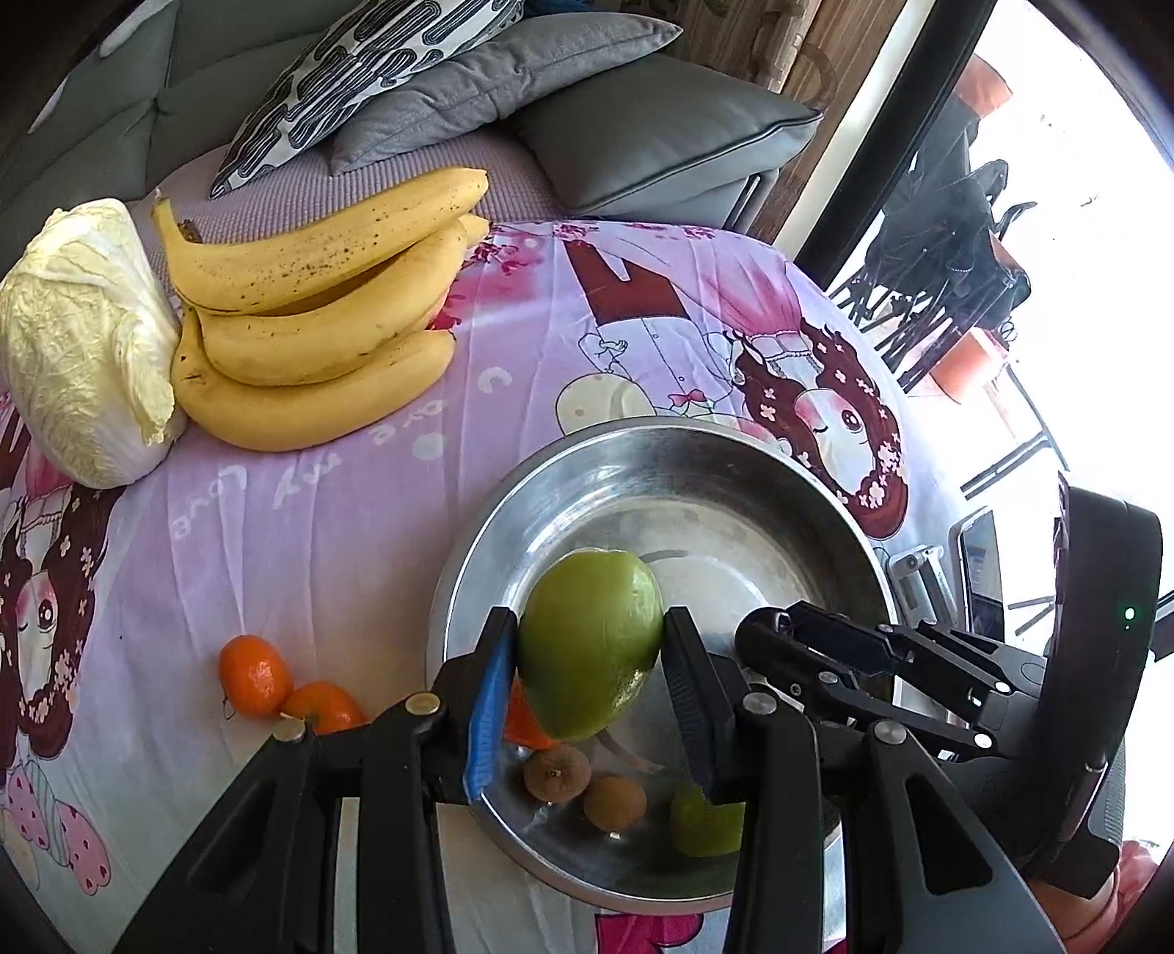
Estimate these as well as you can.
[request] In camera terms, the target is the pink cartoon-print cloth at 320,551: what left/right, up/down and forward/back move should the green fruit at 593,621 make to get there? (in cm) A rough figure will do.
[reply] 13 centimetres left, 1 centimetre up and 8 centimetres forward.
[request] Fingers open to 2 centimetres. Is the green fruit at 593,621 narrow enough for them?
[reply] No.
